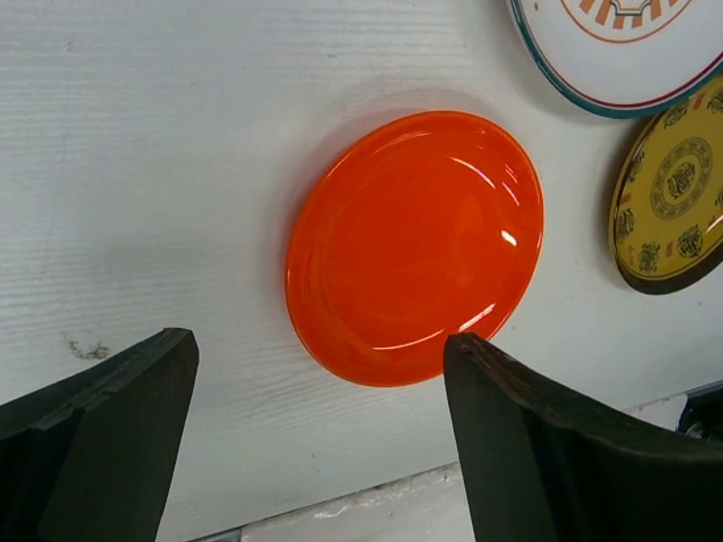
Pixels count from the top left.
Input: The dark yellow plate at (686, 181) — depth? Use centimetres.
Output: 35.1
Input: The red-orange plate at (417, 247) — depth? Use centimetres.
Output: 27.2
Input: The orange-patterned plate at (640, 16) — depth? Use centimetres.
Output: 28.1
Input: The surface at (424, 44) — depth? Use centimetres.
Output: 23.9
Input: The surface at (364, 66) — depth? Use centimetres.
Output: 23.0
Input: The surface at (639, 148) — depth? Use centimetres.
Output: 30.2
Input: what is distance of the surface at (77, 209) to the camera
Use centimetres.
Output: 20.2
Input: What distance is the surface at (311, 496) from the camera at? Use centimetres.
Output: 32.2
